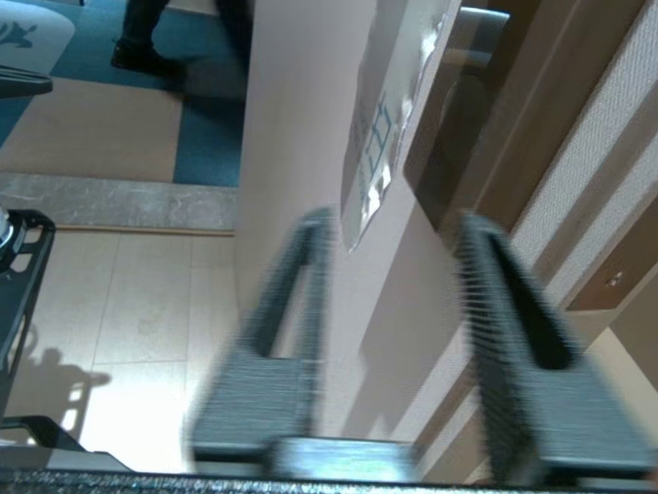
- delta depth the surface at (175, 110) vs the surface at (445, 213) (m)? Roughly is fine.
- 1.74 m
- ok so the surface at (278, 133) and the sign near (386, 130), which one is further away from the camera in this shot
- the surface at (278, 133)
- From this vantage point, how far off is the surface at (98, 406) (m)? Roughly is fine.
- 0.99 m
